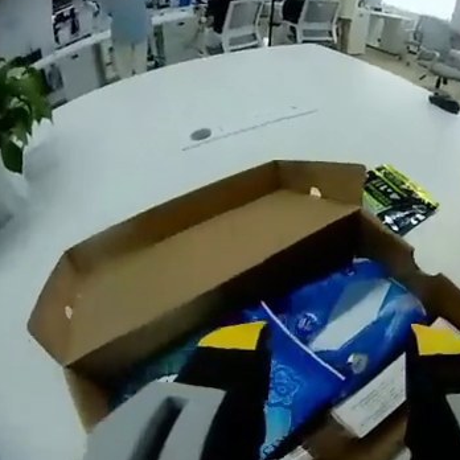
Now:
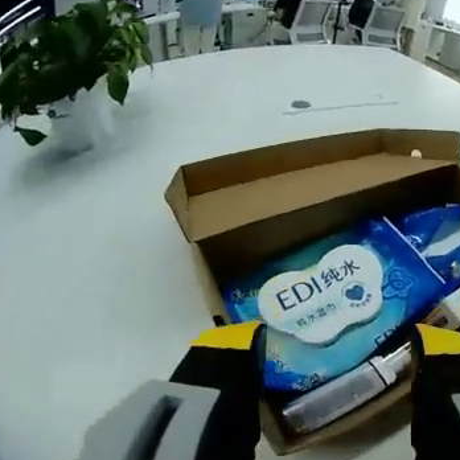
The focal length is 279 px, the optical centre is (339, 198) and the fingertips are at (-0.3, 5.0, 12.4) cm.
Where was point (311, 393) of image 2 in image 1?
out of view
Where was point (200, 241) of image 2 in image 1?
[71, 364]
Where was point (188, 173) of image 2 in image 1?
[75, 255]
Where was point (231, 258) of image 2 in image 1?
[110, 369]
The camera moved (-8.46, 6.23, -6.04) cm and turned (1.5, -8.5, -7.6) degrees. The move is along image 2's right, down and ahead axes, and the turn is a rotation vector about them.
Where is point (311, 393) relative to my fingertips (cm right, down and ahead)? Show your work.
Match in image 1: out of view, so can't triangulate
Depth by eye ≈ 16.4 cm
Right of the camera ≈ -2.0 cm
Down from the camera ≈ 14.0 cm
From the fingertips = (right, down, depth) - fingertips = (-2.0, 14.0, 16.4) - (-0.3, 5.0, 12.4) = (-1.7, 9.0, 4.0) cm
Would the fingertips close on that exact spot? no
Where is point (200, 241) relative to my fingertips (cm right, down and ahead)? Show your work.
Match in image 1: (71, 364)
Lens distortion: too large to triangulate
Depth by eye ≈ 18.0 cm
Right of the camera ≈ -10.0 cm
Down from the camera ≈ 3.1 cm
From the fingertips = (right, down, depth) - fingertips = (-10.0, 3.1, 18.0) - (-0.3, 5.0, 12.4) = (-9.7, -1.9, 5.6) cm
Would the fingertips close on that exact spot? no
